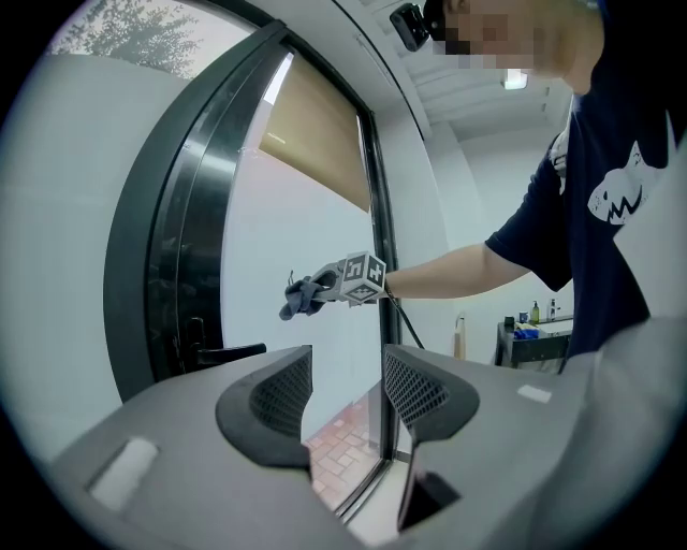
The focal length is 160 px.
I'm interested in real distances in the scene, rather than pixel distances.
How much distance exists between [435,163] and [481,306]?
1187mm

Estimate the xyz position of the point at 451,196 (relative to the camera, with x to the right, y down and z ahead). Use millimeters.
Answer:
(823, -596, 1067)

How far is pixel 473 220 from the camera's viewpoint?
39.00 inches

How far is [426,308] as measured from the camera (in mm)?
760

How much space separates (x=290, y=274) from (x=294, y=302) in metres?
0.08

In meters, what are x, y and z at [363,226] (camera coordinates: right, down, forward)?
(0.084, -0.222, 0.760)

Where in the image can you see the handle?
(231, 351)

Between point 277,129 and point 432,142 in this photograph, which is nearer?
point 277,129

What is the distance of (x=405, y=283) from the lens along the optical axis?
34.5cm

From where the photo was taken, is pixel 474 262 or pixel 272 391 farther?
pixel 474 262

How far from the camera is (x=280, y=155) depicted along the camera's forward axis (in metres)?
0.40

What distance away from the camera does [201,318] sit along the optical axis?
221mm

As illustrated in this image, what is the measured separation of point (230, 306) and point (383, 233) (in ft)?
2.55

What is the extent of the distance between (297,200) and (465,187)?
1311mm

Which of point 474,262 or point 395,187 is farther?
point 395,187

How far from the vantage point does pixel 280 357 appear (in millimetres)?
89

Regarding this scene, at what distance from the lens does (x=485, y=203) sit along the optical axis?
0.96 m

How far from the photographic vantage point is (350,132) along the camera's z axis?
72.3 centimetres
